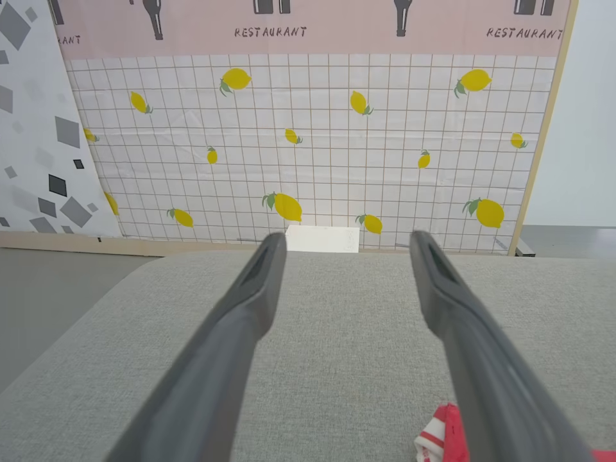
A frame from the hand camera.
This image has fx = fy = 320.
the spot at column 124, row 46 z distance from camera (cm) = 81
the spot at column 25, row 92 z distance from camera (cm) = 92
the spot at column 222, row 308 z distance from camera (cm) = 8
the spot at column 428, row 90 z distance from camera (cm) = 74
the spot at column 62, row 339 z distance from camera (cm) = 35
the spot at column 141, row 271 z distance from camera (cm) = 46
